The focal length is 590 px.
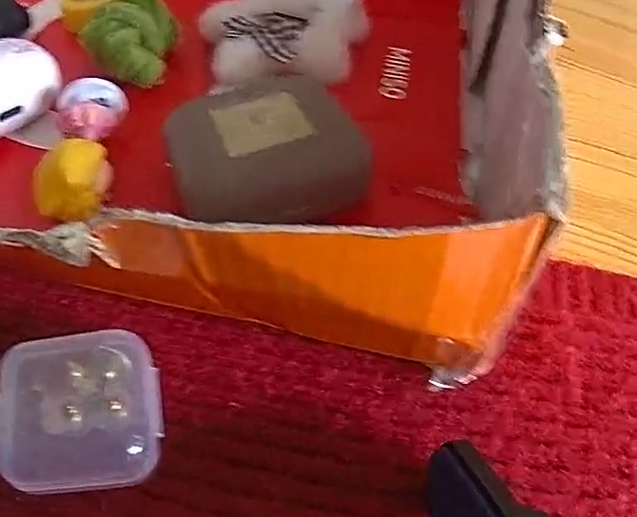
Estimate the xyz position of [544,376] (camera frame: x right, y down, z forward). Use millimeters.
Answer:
(56, 27, 134)

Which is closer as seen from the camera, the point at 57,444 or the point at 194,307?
the point at 57,444

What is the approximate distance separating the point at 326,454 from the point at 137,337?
48 mm

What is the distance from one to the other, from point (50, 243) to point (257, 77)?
0.12 m

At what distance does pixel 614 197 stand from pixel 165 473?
16.3cm

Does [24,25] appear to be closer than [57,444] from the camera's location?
No

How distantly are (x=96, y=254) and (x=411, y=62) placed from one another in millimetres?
153

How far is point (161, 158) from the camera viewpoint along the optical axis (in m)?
0.16

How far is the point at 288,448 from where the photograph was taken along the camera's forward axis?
119mm

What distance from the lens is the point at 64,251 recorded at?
83mm

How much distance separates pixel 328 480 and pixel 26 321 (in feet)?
0.27

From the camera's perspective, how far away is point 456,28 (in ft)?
0.73

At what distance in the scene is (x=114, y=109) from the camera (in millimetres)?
165

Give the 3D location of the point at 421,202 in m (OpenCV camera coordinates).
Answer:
(0.027, -0.015, 0.153)

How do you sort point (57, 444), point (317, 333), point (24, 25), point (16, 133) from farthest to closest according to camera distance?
point (24, 25), point (16, 133), point (317, 333), point (57, 444)

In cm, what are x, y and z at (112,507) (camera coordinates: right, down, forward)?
(-4.1, 5.1, 10.7)

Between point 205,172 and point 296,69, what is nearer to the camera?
point 205,172

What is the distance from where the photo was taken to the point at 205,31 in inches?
8.06

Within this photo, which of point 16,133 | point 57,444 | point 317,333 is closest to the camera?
point 57,444

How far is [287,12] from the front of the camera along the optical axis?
205mm

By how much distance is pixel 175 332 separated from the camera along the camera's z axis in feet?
0.44

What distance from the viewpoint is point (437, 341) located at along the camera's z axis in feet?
0.38

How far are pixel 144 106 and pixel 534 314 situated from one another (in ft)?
0.44
